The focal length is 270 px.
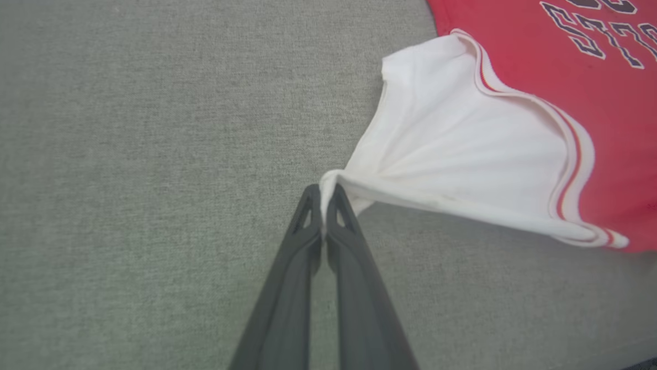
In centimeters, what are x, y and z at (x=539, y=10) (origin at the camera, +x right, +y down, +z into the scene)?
(17.6, -14.5, 20.6)

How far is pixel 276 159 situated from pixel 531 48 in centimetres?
20.2

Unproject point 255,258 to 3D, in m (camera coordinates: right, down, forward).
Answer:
(-0.035, 0.035, 0.130)

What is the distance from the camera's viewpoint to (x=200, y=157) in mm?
141

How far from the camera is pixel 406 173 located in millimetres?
139

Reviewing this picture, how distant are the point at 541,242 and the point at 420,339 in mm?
87

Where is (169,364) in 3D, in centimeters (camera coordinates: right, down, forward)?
(-6.9, 7.7, 11.6)

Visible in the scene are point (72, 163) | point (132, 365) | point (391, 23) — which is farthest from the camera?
point (391, 23)

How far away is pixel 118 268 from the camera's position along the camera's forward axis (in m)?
0.124

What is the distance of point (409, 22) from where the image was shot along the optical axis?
186 millimetres

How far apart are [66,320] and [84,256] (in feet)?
0.092

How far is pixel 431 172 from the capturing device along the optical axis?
141 millimetres

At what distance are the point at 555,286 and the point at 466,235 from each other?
57 millimetres

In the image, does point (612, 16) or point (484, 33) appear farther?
point (612, 16)

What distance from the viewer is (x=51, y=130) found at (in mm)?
142

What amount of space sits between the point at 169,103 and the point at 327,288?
0.132m

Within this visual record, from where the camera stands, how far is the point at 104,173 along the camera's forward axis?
136mm

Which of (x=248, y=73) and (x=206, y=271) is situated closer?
(x=206, y=271)

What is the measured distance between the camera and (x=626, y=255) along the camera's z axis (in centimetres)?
14.9

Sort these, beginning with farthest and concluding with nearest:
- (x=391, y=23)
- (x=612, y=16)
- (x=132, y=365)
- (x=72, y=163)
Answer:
1. (x=612, y=16)
2. (x=391, y=23)
3. (x=72, y=163)
4. (x=132, y=365)

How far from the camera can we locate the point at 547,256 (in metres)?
0.144

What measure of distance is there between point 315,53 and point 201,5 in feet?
0.298

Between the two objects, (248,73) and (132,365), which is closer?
(132,365)
